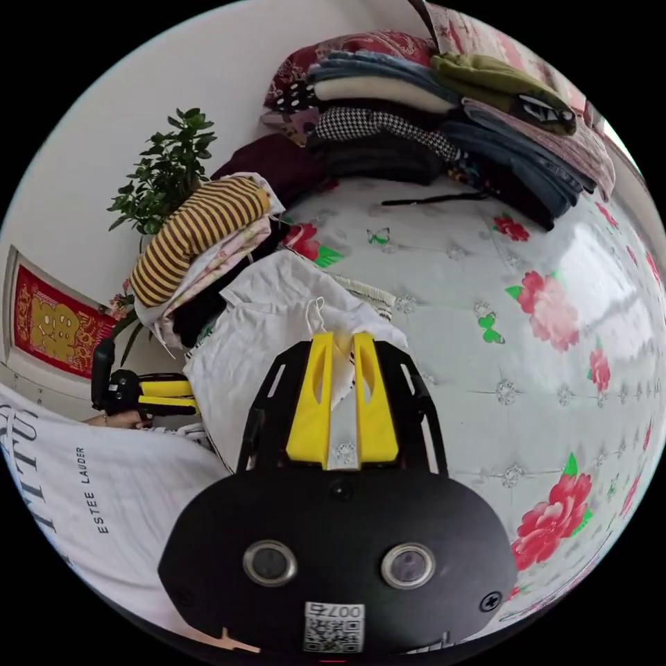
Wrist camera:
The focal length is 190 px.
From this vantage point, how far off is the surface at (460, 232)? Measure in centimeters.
35.3 centimeters
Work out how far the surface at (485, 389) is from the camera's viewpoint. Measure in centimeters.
25.4 centimeters
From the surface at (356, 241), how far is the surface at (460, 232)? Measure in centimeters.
25.1 centimeters
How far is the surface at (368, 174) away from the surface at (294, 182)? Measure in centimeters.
23.9 centimeters
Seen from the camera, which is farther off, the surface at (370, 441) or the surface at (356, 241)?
the surface at (356, 241)
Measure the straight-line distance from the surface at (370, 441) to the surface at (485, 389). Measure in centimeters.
30.5 centimeters
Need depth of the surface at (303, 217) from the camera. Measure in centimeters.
52.7 centimeters
